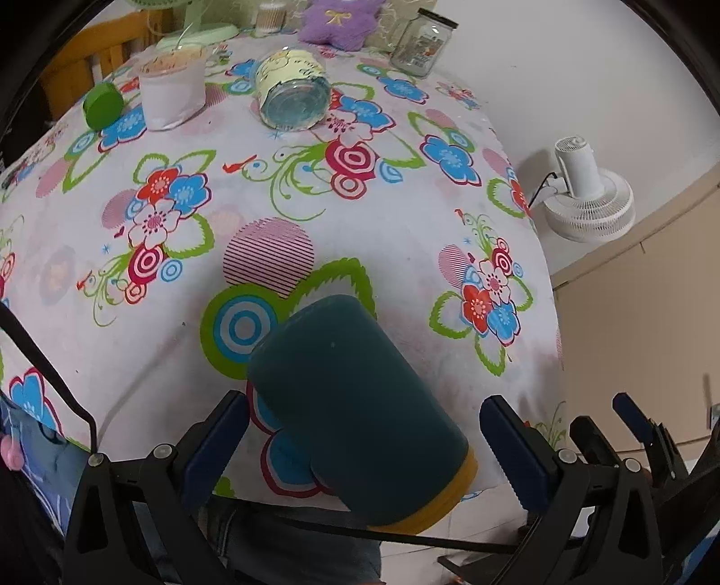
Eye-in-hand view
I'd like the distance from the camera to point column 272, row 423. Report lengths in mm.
135mm
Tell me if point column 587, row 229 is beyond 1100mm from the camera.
nope
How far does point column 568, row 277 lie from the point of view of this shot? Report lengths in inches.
40.4in
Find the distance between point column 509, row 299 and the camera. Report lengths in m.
0.222m
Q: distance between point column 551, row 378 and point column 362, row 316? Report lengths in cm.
20.9cm
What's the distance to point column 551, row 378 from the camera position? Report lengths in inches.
8.4in
